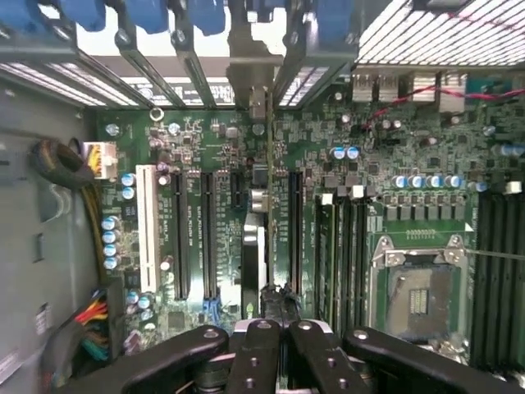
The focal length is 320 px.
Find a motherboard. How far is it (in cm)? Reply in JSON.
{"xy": [369, 207], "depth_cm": 23.4}
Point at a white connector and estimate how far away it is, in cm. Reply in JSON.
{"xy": [144, 172], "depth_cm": 21.3}
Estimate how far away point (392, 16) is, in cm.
13.2
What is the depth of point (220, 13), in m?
0.105
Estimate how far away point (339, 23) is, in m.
0.108
